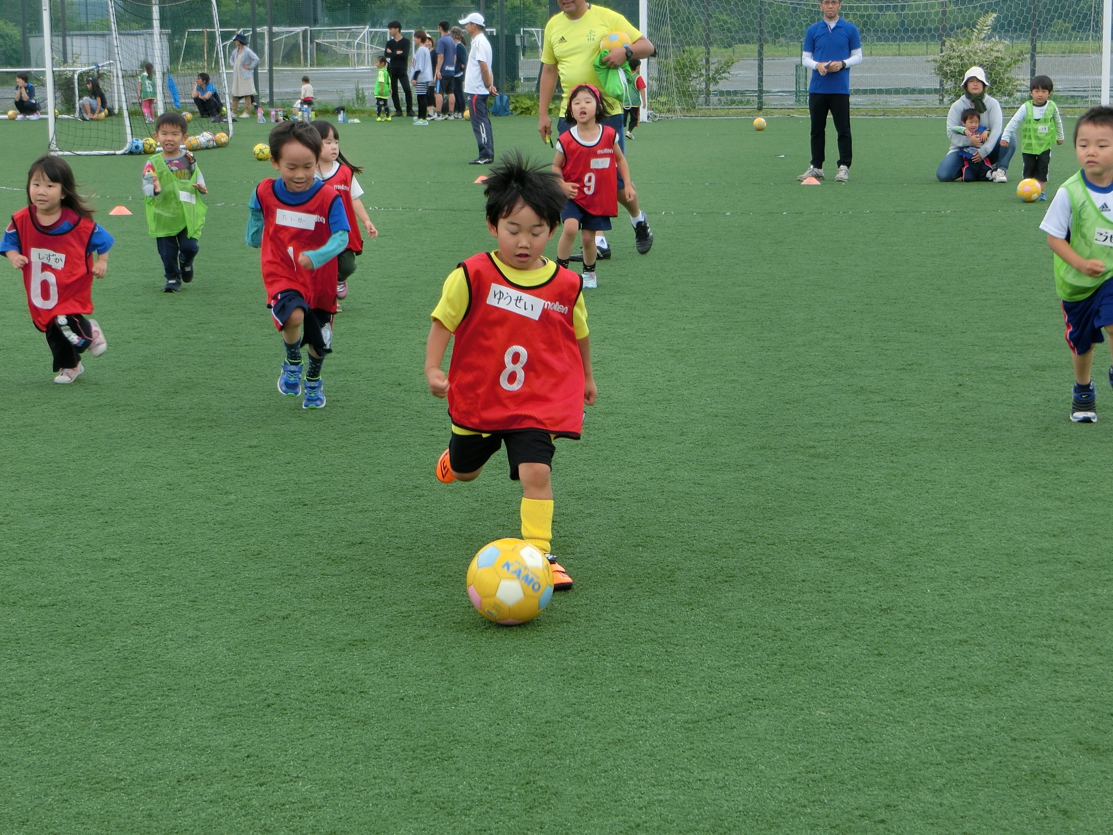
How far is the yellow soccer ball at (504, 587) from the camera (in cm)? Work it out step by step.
Edges: (466, 581), (553, 581)
True size ≈ 25.6 cm
Apparent size = 553 - 466 = 87 px
Focal length ≈ 1230 px
Distance = focal length × true size / apparent size = 1230 × 25.6 / 87 = 361.9 cm
